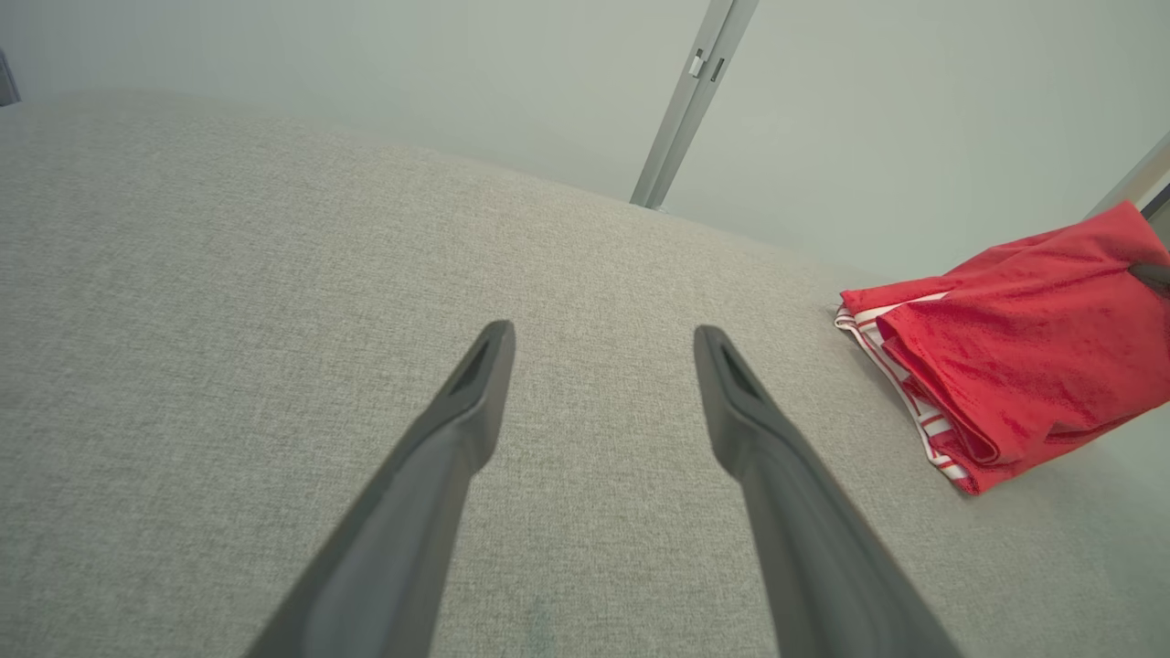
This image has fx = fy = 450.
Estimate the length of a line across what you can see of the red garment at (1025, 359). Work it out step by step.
Physical span ~ 15.7 cm
Opposite edges: (990, 248), (1056, 456)
Span in the image = sqrt((1056 - 990)**2 + (456 - 248)**2) = 218 px
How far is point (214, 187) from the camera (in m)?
0.262
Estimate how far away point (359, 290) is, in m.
0.236
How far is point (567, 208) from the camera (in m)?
0.397
